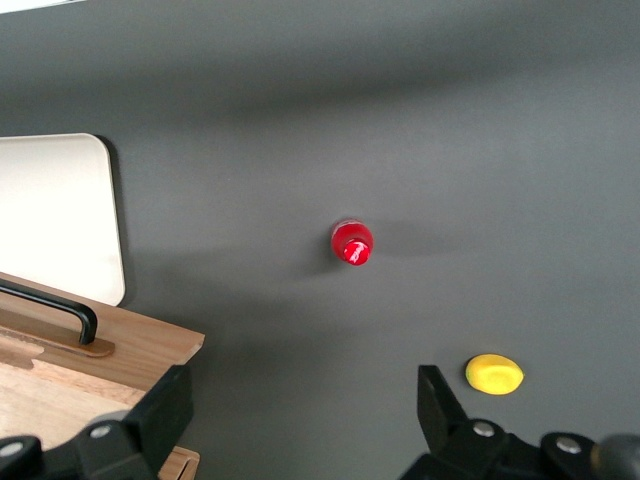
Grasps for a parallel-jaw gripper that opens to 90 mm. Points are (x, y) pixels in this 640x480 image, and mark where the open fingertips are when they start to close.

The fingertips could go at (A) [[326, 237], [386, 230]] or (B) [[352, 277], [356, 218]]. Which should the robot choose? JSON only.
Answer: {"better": "B", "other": "slips"}

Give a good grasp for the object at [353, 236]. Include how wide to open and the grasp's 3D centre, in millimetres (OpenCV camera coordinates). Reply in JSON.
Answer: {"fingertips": [[329, 258], [373, 233]], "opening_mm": 65, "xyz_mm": [35, 7, 497]}

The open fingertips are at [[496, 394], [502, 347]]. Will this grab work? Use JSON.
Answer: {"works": true}

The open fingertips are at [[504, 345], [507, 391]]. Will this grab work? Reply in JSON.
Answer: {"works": true}

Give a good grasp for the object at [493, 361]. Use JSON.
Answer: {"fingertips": [[481, 348], [484, 394]]}

